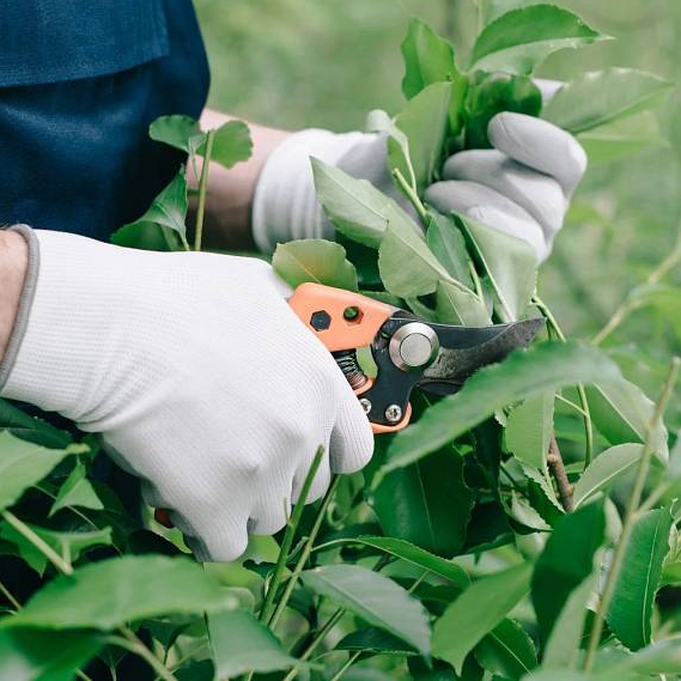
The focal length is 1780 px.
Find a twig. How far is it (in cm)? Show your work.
Location: (631, 515)
Endpoints: (585, 669), (676, 357)
Span in the image = √((676 − 585)² + (669 − 357)²) = 325 px
Real span ≈ 12.5 cm
Depth = focal length × real span ÷ span in the image = 1780 × 12.5 ÷ 325 = 68.5 cm
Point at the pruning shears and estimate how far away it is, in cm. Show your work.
Location: (396, 352)
Endpoints: (156, 510), (531, 340)
Span in the image = √((531 − 156)² + (510 − 340)²) = 412 px
Real span ≈ 20.6 cm
Depth = focal length × real span ÷ span in the image = 1780 × 20.6 ÷ 412 = 89.0 cm
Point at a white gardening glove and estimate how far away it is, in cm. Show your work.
Location: (186, 382)
Endpoints: (28, 275), (327, 478)
Span in the image = √((327 − 28)² + (478 − 275)²) = 361 px
Real span ≈ 17.4 cm
Depth = focal length × real span ÷ span in the image = 1780 × 17.4 ÷ 361 = 85.8 cm
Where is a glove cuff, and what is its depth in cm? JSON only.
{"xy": [19, 311], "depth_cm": 82.5}
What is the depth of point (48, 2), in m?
0.94
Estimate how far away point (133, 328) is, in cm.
84.7
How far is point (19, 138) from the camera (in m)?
0.94
